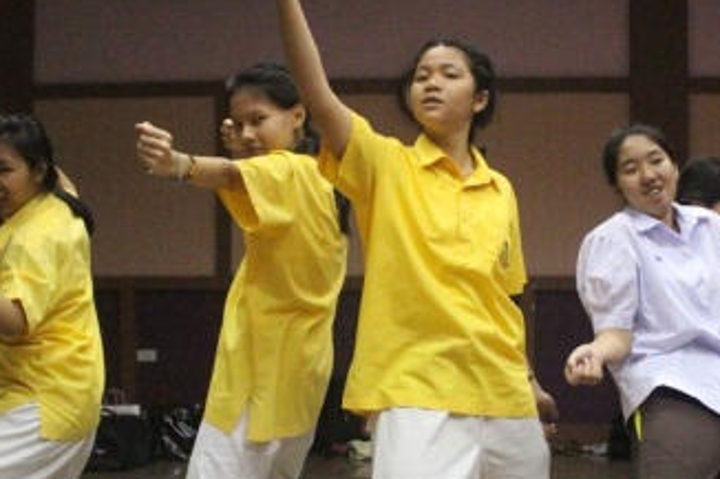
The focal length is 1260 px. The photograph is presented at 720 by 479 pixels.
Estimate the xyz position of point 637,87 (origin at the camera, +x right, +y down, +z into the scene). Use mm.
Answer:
(1911, -1049, 8677)

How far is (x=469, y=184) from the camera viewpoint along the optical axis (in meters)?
2.76

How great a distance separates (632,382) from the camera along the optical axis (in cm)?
274

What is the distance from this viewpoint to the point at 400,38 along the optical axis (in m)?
8.98

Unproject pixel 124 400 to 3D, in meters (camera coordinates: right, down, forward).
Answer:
(-1.61, 1.11, 8.71)

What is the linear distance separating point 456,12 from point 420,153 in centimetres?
640

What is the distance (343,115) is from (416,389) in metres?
0.58

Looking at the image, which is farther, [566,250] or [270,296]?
[566,250]

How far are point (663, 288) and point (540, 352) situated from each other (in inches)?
235

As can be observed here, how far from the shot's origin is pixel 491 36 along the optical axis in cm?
893

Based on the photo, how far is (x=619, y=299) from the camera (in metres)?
2.72

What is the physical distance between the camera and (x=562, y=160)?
8737 millimetres

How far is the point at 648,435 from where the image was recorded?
2.66m

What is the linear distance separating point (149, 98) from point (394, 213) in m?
6.62

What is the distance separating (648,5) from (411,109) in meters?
6.29

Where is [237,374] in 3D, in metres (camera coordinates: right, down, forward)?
(-0.28, 0.31, 2.90)

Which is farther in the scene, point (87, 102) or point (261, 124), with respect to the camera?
point (87, 102)

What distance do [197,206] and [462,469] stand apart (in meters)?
6.60

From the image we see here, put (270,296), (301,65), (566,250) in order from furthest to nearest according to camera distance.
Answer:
(566,250) → (270,296) → (301,65)

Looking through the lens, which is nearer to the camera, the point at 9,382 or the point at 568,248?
the point at 9,382

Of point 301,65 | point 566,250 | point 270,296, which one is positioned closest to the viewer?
point 301,65

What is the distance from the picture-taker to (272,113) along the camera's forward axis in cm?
301

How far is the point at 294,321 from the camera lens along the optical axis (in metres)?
2.93
